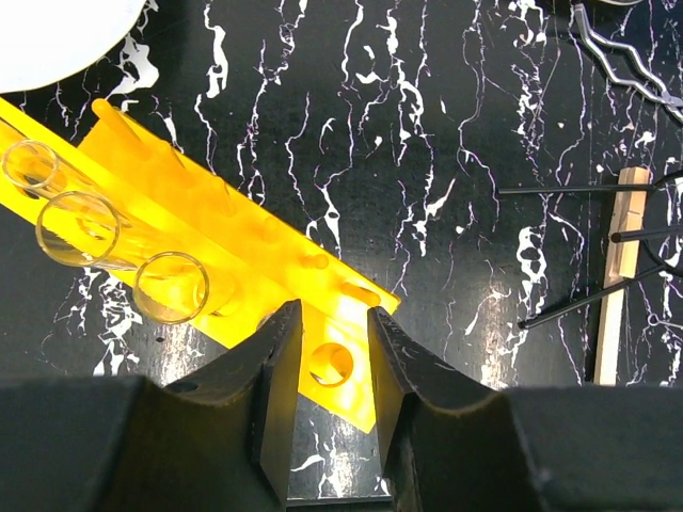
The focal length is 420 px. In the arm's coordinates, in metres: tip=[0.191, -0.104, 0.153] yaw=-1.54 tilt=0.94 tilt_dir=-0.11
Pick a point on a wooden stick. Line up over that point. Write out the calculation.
Wooden stick: pixel (630, 203)
Where the gripper would land: (301, 300)
Gap right in the picture ≈ 0.256 m
Gap up in the picture ≈ 0.077 m
Picture right, in the arm's axes = (cos(yaw), sin(yaw)) = (cos(-1.54), sin(-1.54)) = (0.031, -1.000)
Picture up, in the arm's axes = (-sin(yaw), cos(yaw)) = (1.000, 0.031)
Move = gap right × picture right + gap up × picture up = 0.256 × (0.031, -1.000) + 0.077 × (1.000, 0.031) = (0.085, -0.254) m
Target = tip + move = (0.191, -0.104) + (0.085, -0.254) = (0.276, -0.358) m
Distance to move = √(0.085² + (-0.254)²) = 0.268 m
Lined up before moving (within 0.02 m)? 0.268 ≥ 0.02, so no
